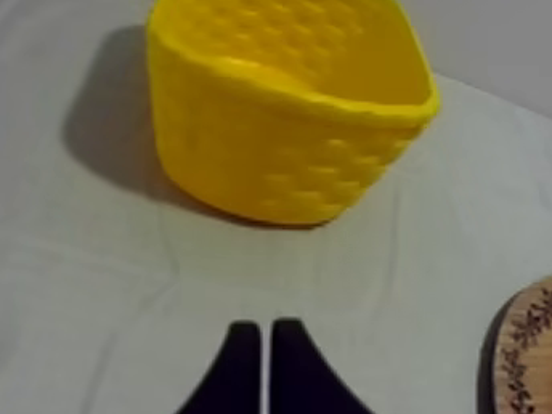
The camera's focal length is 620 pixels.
What's the length of the vector from pixel (x=10, y=273) to pixel (x=501, y=167)?
A. 47.1 cm
B. 15.6 cm
C. 27.1 cm
D. 81.9 cm
-> A. 47.1 cm
Which lies at the greater depth: pixel (x=541, y=280) or the yellow basket at (x=280, y=116)?
A. the yellow basket at (x=280, y=116)
B. pixel (x=541, y=280)
-> B. pixel (x=541, y=280)
Give me the range from the camera to the wooden board at (x=535, y=358).
A. 86.3 cm
B. 39.6 cm
-> B. 39.6 cm
Work out how far the wooden board at (x=535, y=358) is from pixel (x=29, y=124).
A. 171.7 cm
B. 354.8 cm
C. 83.1 cm
D. 40.2 cm
-> D. 40.2 cm
From the camera, how far is pixel (x=501, y=167)?
A. 60.0 cm
B. 39.4 cm
-> A. 60.0 cm
